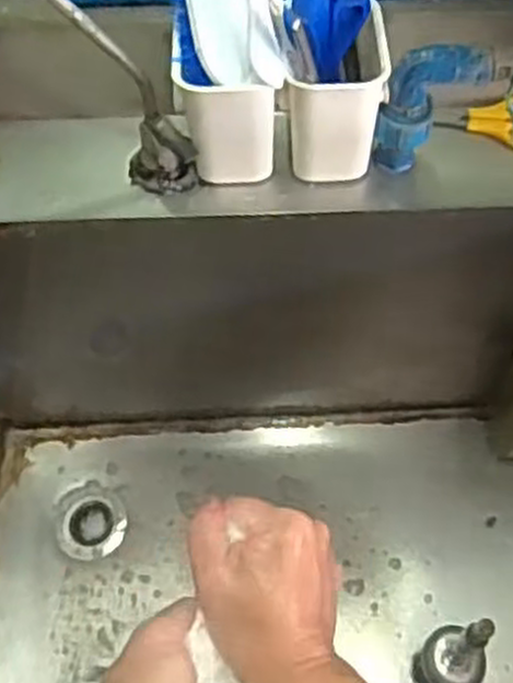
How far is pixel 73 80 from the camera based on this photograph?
67.3 centimetres

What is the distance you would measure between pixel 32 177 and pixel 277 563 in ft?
1.17

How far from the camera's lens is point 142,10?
0.64m

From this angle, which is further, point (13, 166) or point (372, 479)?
point (372, 479)

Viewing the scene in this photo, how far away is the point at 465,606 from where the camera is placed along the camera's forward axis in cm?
89.1

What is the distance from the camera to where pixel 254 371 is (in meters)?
0.99

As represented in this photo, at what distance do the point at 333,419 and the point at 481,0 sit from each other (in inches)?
20.80

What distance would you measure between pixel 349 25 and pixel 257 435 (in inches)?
20.92

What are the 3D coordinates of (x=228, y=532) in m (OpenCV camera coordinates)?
(-0.014, 0.101, 0.485)

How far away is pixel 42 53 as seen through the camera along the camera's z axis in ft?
2.14

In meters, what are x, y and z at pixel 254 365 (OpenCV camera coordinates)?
(-0.002, 0.024, 0.984)

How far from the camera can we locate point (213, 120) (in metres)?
0.57

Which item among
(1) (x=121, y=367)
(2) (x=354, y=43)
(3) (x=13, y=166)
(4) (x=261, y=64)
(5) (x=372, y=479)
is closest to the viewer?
(4) (x=261, y=64)

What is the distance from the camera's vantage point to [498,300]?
0.92 m

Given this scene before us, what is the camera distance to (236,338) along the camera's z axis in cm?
98.1

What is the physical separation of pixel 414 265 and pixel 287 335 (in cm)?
16.4

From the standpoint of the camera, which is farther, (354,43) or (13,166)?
(13,166)

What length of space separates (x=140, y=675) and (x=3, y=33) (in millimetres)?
457

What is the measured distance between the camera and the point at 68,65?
66.3 cm

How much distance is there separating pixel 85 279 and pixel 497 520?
21.84 inches

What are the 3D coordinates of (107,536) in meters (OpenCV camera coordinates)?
(-0.152, 0.197, 0.940)

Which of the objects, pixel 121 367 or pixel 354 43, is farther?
pixel 121 367

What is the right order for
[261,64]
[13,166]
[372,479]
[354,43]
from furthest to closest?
[372,479], [13,166], [354,43], [261,64]
